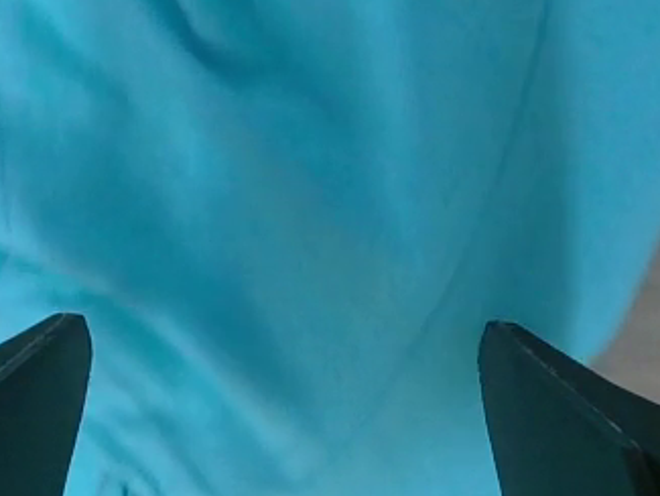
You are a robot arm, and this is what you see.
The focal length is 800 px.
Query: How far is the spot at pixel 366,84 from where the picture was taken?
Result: I'd estimate 6.3 in.
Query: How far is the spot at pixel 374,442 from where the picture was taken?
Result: I'd estimate 7.1 in.
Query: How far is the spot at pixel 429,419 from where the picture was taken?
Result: I'd estimate 7.0 in.
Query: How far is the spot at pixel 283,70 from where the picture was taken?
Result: I'd estimate 6.4 in.
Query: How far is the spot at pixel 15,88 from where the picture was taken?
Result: I'd estimate 6.6 in.
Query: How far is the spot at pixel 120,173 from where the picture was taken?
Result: I'd estimate 6.7 in.
